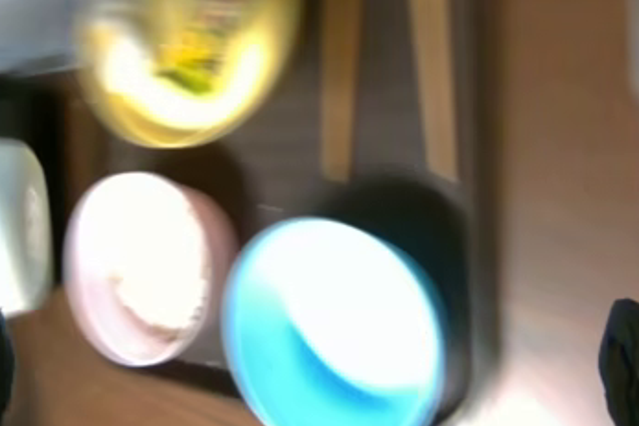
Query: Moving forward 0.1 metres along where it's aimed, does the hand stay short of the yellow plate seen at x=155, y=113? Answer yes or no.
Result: yes
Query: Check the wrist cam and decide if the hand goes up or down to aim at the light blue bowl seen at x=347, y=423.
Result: down
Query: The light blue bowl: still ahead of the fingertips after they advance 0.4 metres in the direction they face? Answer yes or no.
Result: no
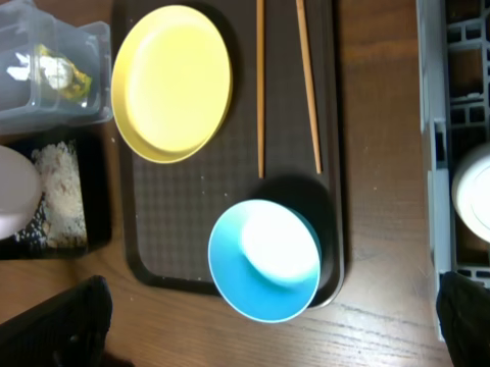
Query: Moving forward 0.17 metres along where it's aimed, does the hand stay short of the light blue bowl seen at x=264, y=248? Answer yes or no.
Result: yes
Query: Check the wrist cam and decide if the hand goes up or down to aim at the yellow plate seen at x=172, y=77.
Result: up
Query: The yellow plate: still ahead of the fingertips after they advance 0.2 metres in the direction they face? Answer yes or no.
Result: yes
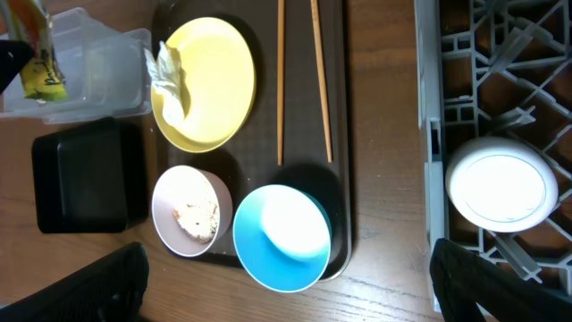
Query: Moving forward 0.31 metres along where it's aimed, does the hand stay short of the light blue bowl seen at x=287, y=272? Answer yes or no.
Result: no
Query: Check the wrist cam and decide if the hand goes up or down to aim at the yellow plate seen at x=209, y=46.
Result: up
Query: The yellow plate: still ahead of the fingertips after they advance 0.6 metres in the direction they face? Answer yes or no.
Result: no
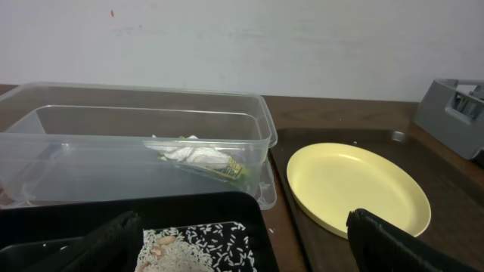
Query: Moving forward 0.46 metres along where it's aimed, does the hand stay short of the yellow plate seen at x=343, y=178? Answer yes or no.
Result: no
